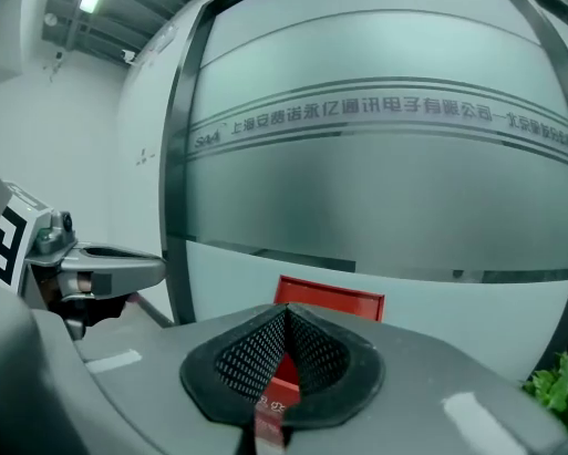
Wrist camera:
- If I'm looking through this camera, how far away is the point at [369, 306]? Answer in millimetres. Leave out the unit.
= 542
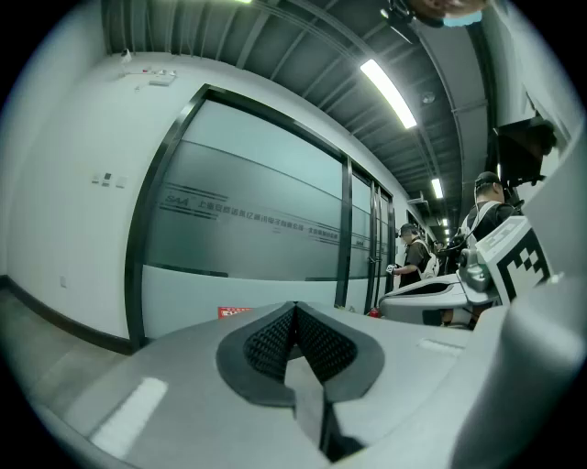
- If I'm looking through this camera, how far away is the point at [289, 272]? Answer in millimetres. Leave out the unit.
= 1349
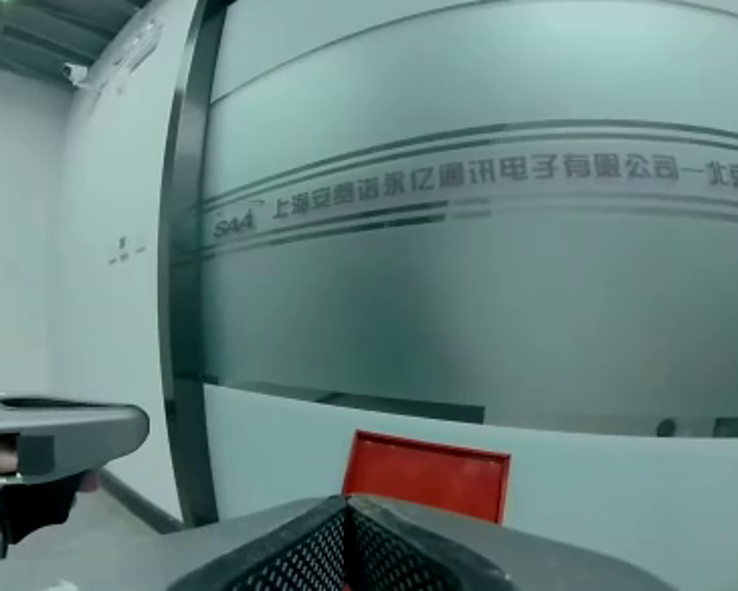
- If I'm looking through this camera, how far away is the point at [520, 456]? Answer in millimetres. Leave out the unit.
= 604
